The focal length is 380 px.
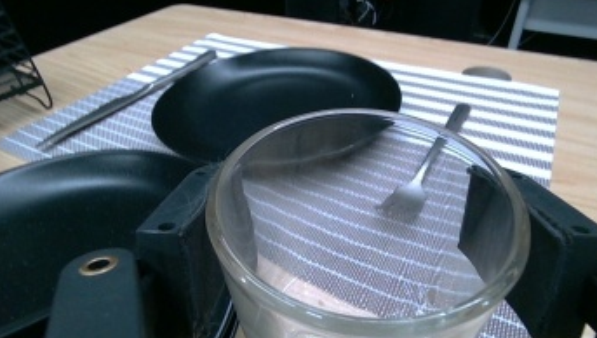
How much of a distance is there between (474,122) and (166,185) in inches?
9.97

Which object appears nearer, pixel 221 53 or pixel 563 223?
pixel 563 223

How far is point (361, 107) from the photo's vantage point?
337mm

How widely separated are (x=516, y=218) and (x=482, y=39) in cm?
201.0

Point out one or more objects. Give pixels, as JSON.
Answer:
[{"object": "glass", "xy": [369, 255]}]

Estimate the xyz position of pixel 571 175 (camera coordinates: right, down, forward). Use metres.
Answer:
(0.197, 0.004, 0.259)

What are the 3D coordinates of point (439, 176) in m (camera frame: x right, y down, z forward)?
(0.038, 0.002, 0.100)

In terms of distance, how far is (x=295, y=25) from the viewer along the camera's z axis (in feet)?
1.833

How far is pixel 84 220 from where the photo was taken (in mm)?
237

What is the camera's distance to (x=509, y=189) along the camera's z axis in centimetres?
7.7

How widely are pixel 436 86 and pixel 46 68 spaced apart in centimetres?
47.6

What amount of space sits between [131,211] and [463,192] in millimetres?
207

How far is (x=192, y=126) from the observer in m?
0.333

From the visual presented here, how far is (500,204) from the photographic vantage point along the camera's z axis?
7.9 centimetres

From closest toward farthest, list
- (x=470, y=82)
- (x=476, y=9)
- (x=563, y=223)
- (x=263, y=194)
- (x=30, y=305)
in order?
(x=563, y=223) → (x=263, y=194) → (x=30, y=305) → (x=470, y=82) → (x=476, y=9)

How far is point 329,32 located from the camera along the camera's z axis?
52.6 centimetres

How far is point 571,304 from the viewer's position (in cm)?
6.8

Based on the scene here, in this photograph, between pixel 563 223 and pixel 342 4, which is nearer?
pixel 563 223
